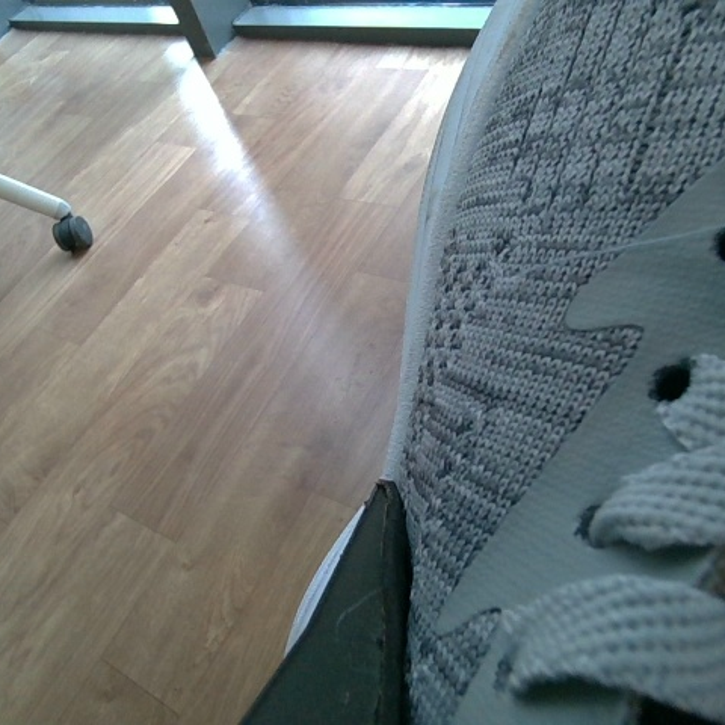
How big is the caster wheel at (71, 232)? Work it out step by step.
Real size ≈ 5.8 cm
Opposite edges: (63, 220), (84, 251)
Size in the image = √((84 - 63)² + (251 - 220)²) = 37 px
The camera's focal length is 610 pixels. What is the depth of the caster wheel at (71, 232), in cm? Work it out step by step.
Depth = focal length × real size / size in the image = 610 × 5.8 / 37 = 95.6 cm
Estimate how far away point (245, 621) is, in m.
0.556
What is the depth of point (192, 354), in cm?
77.7
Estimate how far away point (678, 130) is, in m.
0.066
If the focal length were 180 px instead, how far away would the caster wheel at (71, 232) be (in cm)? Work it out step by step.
Depth = focal length × real size / size in the image = 180 × 5.8 / 37 = 28.2 cm
